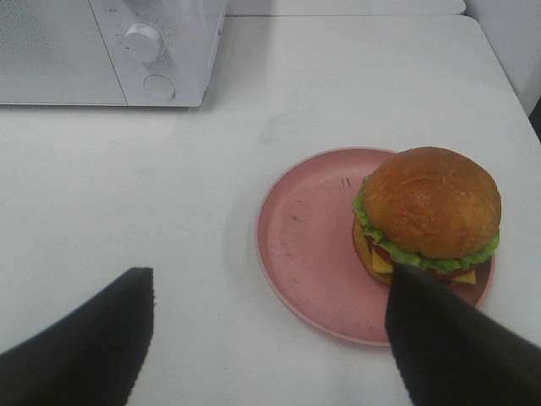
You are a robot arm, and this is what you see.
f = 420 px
what is distance of the pink plate at (314, 244) to the camera
Use meters. Digits only.

0.40

what is distance of the burger at (428, 216) to the camera
Use meters. Digits only.

0.31

Within 0.05 metres, is the end effector aimed at the pink plate at (314, 244)? Answer yes or no.

No.

What lateral offset separates the burger at (428, 216) from the gripper's fingertips in meters? Digits only. Count right as positive.

+0.12

